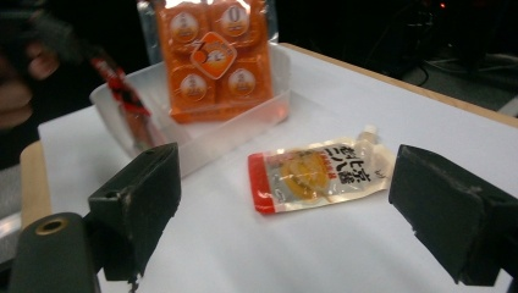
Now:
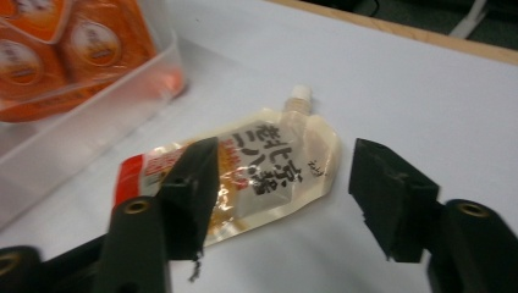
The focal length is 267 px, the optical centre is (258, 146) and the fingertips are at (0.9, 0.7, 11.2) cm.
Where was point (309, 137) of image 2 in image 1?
[375, 157]
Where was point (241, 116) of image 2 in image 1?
[327, 139]
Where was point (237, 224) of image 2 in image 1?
[328, 198]
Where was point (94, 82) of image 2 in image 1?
[231, 105]
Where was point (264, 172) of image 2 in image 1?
[346, 171]
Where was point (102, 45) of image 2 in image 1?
[244, 84]
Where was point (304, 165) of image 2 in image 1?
[372, 172]
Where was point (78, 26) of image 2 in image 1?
[236, 71]
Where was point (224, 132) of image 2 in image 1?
[317, 147]
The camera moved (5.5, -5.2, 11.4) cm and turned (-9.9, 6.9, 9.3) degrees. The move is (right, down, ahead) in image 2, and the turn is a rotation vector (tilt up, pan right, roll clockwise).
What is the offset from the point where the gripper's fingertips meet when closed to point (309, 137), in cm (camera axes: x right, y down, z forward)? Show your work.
In image 1: (375, 157)
Lens distortion: small
Corrected for the turn = (375, 157) rotated by (9.9, -6.9, -9.3) degrees = (336, 95)
Parallax in y = 95 - 137 = -42 px
Pixels from centre = 95 - 146 = -51 px
Depth = (focal length * move down - pixels from centre * move ahead) / parallax = (267 * (-5.2) - (-51) * 11.4) / (-42) = (-1388.4 - (-581.4)) / (-42) = -807 / (-42) = 19.2 cm
Right of the camera = (x - centre x) * depth / focal length = (309 - 258) * 19.2 / 267 = 3.7 cm
Down from the camera = (y - centre y) * depth / focal length = (137 - 146) * 19.2 / 267 = -0.6 cm
Offset = (right, down, depth) - fingertips = (3.7, -0.6, 19.2) - (0.9, 0.7, 11.2) = (2.8, -1.3, 8.0) cm
Would the fingertips close on that exact spot? no
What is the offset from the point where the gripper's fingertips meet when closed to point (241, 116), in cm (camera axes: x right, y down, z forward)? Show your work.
In image 1: (327, 139)
Lens distortion: small
Corrected for the turn = (327, 139) rotated by (9.9, -6.9, -9.3) degrees = (289, 84)
Parallax in x = 289 - 241 = 48 px
Pixels from centre = 289 - 258 = 31 px
Depth = (focal length * move right - pixels from centre * move ahead) / parallax = (267 * 5.5 - 31 * 11.4) / 48 = (1468.5 - 353.4) / 48 = 1115.1 / 48 = 23.2 cm
Right of the camera = (x - centre x) * depth / focal length = (241 - 258) * 23.2 / 267 = -1.5 cm
Down from the camera = (y - centre y) * depth / focal length = (116 - 146) * 23.2 / 267 = -2.6 cm
Offset = (right, down, depth) - fingertips = (-1.5, -2.6, 23.2) - (0.9, 0.7, 11.2) = (-2.4, -3.3, 12.0) cm
Would the fingertips close on that exact spot? no
